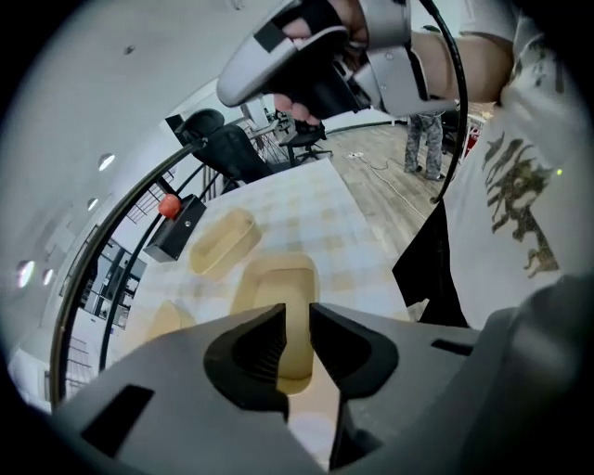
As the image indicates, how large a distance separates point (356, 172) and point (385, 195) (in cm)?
60.4

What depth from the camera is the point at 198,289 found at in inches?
10.45

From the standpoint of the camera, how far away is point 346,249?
0.748ft

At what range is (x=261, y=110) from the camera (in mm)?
3250

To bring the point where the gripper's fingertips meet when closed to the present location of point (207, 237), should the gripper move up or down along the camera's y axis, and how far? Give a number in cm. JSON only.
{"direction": "up", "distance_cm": 5.1}

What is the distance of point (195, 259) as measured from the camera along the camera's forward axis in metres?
0.276

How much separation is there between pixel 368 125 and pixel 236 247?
172.47 inches

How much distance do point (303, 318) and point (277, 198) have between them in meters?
0.308

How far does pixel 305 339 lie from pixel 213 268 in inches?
7.99

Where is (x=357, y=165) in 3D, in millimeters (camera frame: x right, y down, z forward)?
(856, -1029, 1831)

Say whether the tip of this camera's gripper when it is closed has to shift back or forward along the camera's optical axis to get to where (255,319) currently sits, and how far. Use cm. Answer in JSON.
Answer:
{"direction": "back", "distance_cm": 3.5}

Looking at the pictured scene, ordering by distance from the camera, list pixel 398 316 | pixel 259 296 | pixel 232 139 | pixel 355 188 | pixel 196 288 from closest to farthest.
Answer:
pixel 398 316 < pixel 259 296 < pixel 196 288 < pixel 232 139 < pixel 355 188

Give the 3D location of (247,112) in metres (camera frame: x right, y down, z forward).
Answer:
(-1.236, -2.972, 2.614)

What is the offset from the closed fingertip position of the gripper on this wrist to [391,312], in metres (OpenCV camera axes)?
(0.112, 0.045, 0.040)

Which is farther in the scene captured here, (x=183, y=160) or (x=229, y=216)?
(x=183, y=160)

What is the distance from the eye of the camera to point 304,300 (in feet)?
0.629

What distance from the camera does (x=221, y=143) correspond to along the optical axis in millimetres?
653

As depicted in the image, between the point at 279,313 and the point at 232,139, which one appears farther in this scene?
the point at 232,139

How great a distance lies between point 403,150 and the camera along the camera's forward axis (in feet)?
5.971

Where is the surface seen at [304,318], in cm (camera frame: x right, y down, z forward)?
(0.8, 11.3, 17.6)

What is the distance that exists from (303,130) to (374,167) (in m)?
1.313

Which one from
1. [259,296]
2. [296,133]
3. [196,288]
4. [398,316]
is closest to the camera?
[398,316]

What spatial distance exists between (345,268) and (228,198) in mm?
483

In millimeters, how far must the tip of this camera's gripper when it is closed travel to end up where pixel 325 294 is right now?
94

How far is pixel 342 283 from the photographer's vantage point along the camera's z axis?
19.6 centimetres

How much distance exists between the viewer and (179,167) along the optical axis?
2.334m

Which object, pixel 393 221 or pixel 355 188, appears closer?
pixel 393 221
